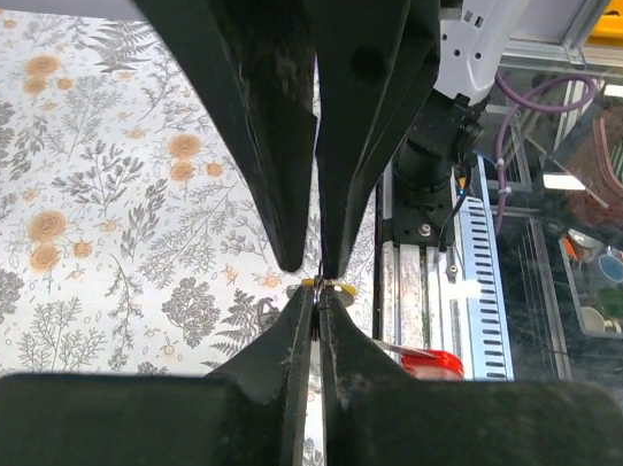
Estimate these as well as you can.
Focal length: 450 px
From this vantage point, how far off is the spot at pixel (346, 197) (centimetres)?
12.1 centimetres.

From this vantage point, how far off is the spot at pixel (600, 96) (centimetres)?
64.8 centimetres.

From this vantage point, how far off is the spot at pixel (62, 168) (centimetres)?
54.4 centimetres.

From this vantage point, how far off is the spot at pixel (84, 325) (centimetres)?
44.3 centimetres.

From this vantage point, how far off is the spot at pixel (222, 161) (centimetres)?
55.7 centimetres.

